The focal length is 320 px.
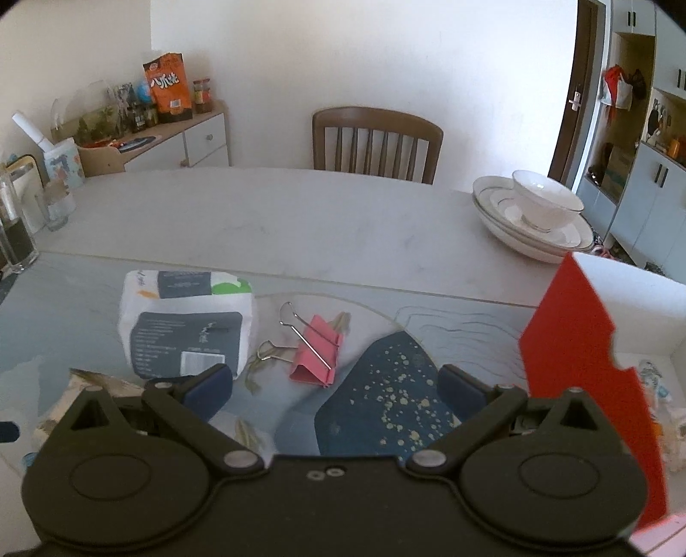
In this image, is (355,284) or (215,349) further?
(355,284)

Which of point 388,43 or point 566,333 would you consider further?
point 388,43

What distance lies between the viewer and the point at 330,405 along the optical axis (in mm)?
225

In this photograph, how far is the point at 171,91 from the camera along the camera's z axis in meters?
0.830

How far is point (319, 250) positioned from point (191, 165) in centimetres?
81.2

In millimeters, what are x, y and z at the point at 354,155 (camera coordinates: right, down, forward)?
(66, -503, 1091)

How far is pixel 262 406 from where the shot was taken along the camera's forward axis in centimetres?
22.1

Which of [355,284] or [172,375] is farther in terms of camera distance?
[355,284]

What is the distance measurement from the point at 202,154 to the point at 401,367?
104.1 centimetres

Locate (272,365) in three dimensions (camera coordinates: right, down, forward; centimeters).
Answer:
(-5.2, 5.8, 24.9)

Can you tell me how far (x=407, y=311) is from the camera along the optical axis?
30.1 cm

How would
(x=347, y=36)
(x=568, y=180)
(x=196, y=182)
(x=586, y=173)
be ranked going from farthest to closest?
(x=568, y=180), (x=586, y=173), (x=347, y=36), (x=196, y=182)

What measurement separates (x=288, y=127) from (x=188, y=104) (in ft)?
1.283

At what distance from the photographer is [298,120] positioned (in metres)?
1.063

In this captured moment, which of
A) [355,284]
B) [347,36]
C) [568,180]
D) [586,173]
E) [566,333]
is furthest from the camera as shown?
[568,180]

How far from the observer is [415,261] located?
0.362 meters

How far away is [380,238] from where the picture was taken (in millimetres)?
392

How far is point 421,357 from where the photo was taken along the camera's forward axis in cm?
26.0

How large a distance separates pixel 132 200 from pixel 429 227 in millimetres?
510

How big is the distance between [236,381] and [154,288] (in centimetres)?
9.8

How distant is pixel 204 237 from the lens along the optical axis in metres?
0.387

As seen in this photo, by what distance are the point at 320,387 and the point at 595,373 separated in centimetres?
19.9

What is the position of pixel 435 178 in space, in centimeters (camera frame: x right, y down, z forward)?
(38.1, -43.9, 113.3)
